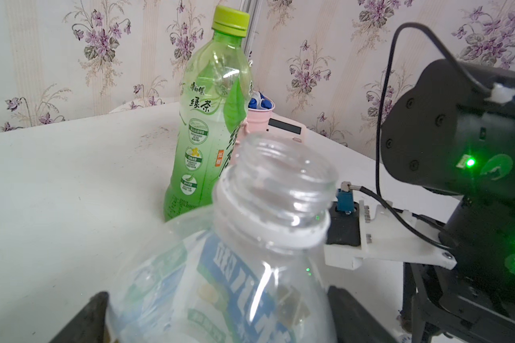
Q: Work out how far left or right the green bottle at (218, 72) is from the claw. Answer in mm.
A: 4 to the left
Q: Along the approach direction, how far is the green bottle at (218, 72) past the fingertips? Answer in mm.
A: 166
